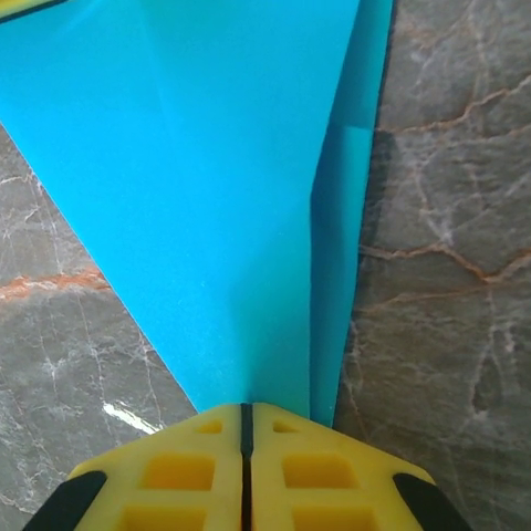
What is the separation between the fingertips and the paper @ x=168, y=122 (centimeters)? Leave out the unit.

6.6

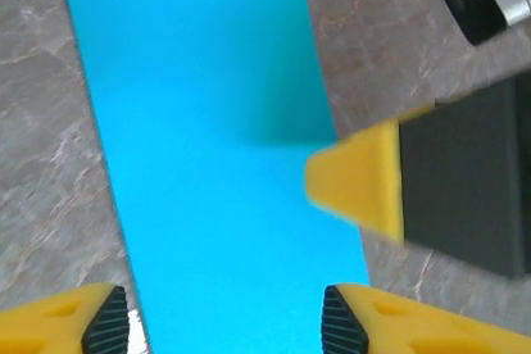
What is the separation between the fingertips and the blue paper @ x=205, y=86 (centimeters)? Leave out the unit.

11.6

